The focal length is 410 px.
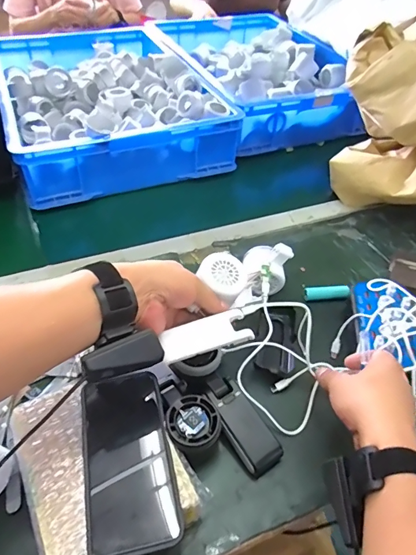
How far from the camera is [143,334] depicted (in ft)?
1.238

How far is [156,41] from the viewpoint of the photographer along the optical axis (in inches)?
46.18

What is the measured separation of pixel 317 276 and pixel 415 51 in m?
0.371

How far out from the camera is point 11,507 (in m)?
0.398

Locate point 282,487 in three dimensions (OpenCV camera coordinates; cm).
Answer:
(7.8, 21.8, 42.6)

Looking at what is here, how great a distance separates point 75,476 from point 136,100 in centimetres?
72.8

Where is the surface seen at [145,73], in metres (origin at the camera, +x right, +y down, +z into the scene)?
(-0.134, -0.439, 0.888)

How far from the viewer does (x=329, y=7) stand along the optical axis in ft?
3.695

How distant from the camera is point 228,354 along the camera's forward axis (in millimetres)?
527

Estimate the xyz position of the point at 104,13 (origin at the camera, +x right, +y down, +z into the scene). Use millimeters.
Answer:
(-335, -860, 1339)

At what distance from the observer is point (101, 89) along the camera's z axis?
0.826 meters

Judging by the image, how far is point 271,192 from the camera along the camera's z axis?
1.006m

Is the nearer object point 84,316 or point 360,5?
point 84,316

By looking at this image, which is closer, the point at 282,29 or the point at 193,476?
the point at 193,476

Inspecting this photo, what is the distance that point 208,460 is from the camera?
0.441 meters

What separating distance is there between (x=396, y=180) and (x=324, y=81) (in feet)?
1.577

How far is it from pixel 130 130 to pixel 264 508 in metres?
0.592

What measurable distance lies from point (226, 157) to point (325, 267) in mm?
307

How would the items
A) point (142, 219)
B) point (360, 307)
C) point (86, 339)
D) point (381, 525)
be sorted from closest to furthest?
point (381, 525) → point (86, 339) → point (360, 307) → point (142, 219)

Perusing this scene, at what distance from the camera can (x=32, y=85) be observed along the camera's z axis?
83.1 centimetres

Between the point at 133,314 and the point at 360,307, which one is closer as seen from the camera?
the point at 133,314

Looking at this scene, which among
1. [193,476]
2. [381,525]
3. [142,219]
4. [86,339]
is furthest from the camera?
[142,219]

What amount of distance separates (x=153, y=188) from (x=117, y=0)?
105.6 centimetres
